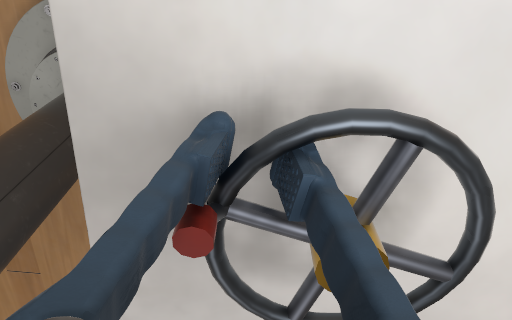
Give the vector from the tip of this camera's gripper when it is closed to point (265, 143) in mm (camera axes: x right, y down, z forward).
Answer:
(6, -1, -26)

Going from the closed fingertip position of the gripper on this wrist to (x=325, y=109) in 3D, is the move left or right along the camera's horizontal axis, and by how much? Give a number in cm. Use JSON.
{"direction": "right", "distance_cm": 4.4}

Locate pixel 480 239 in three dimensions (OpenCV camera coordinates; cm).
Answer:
(11.4, 4.0, 17.5)

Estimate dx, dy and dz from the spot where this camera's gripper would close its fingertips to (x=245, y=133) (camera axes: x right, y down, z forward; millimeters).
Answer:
(-5, -11, 44)

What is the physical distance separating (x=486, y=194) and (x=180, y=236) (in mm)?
141

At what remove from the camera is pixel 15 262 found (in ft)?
4.444

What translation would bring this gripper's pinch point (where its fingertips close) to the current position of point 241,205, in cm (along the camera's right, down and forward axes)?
(-0.6, 2.9, -0.7)

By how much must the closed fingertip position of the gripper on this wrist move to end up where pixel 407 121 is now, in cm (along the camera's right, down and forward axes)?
(6.5, -1.0, -3.3)

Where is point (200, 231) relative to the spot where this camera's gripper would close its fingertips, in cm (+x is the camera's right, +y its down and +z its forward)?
(-2.1, 3.6, -3.5)

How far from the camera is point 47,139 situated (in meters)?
0.613

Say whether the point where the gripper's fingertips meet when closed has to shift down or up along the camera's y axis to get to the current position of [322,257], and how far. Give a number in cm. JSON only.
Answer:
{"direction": "down", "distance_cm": 4.2}

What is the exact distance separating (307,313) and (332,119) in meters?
0.135

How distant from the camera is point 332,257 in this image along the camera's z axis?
0.386 ft

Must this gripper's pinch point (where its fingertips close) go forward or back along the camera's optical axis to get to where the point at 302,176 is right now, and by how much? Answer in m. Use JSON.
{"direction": "back", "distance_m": 0.037}

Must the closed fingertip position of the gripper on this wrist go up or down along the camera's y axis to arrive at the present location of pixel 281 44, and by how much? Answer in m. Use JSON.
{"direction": "up", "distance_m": 0.058}

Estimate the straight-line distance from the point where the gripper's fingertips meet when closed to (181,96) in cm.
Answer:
6.3

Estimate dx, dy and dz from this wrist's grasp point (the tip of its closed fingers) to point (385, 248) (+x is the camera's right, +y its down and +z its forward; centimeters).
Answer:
(7.0, 5.4, 0.7)

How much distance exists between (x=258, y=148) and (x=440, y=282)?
0.443 ft

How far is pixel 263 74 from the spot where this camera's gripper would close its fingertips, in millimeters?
50

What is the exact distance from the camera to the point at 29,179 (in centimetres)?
53.8
